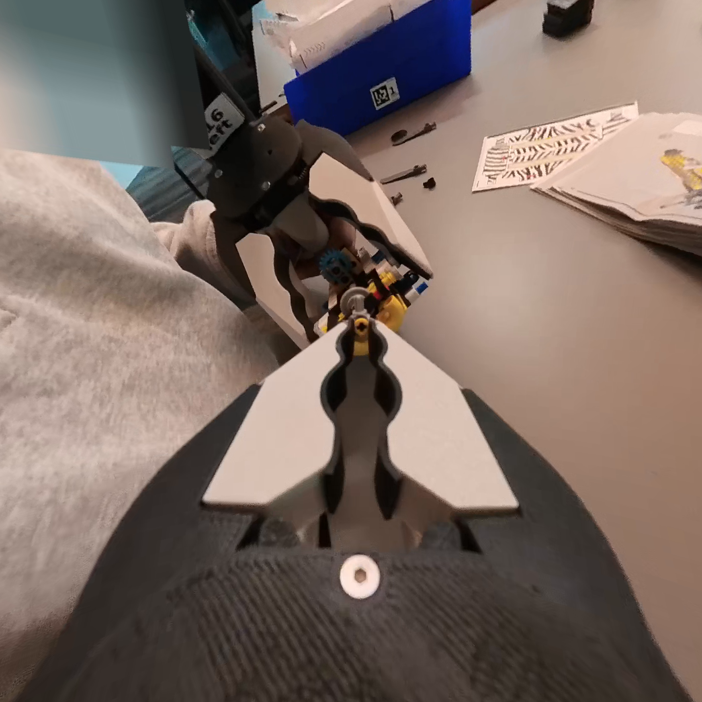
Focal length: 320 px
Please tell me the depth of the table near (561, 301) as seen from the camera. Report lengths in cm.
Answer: Depth: 24.3 centimeters.
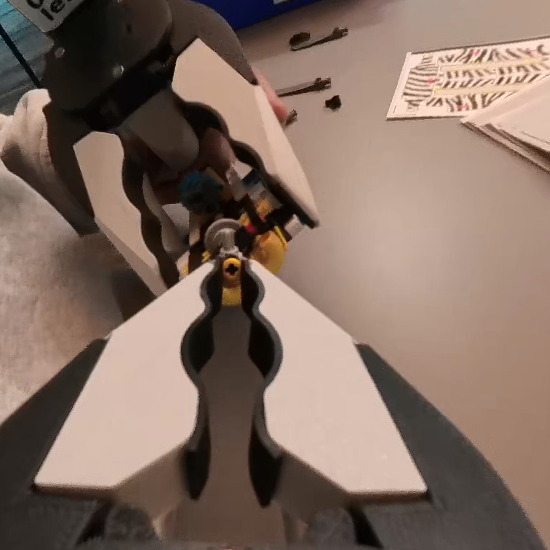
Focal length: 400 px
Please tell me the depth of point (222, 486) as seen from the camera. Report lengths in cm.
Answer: Depth: 20.6 centimeters.
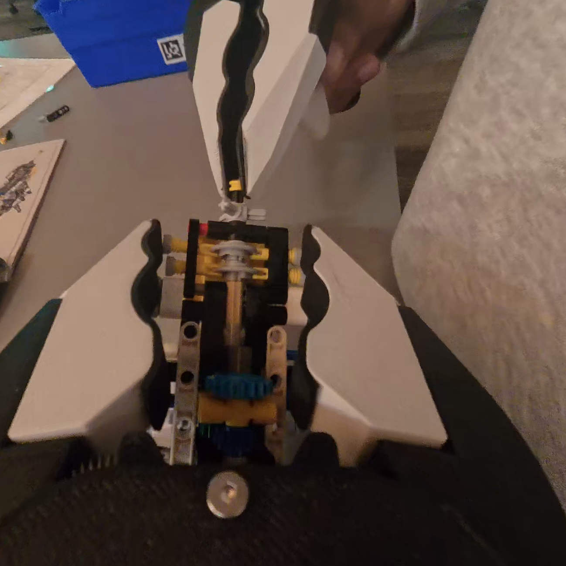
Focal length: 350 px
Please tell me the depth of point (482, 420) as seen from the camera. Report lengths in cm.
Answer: Depth: 7.3 centimeters.
